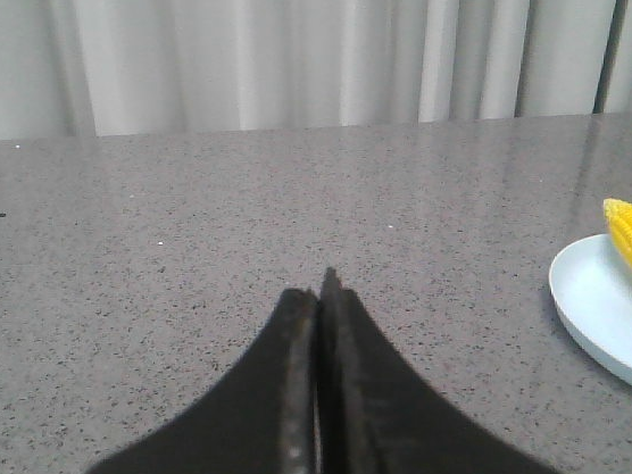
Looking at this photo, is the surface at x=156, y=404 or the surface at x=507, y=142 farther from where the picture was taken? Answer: Farther: the surface at x=507, y=142
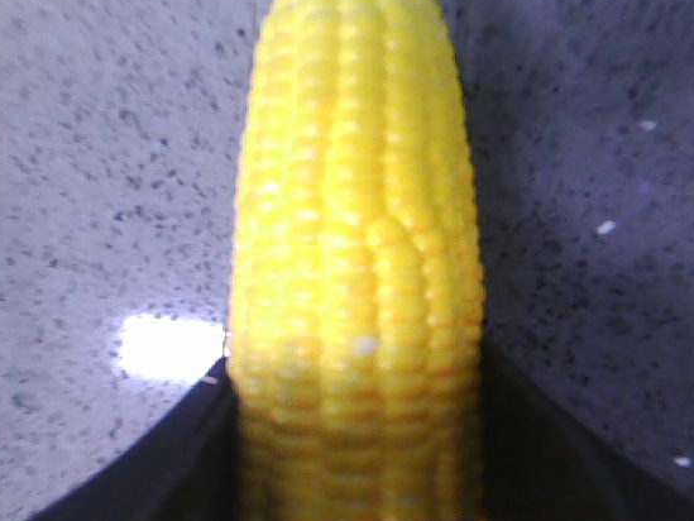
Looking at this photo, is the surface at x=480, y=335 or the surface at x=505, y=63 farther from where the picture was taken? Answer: Farther: the surface at x=505, y=63
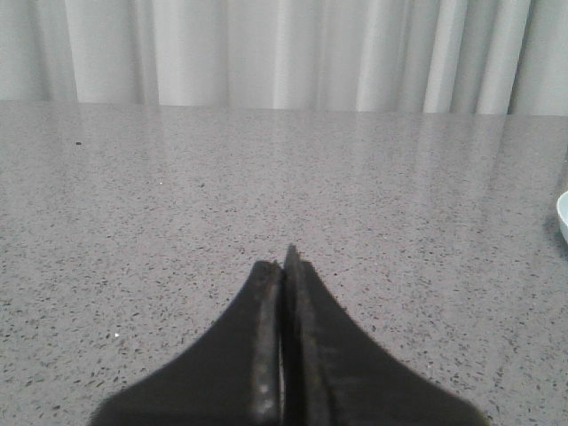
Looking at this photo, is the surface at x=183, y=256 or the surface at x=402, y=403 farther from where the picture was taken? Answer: Farther: the surface at x=183, y=256
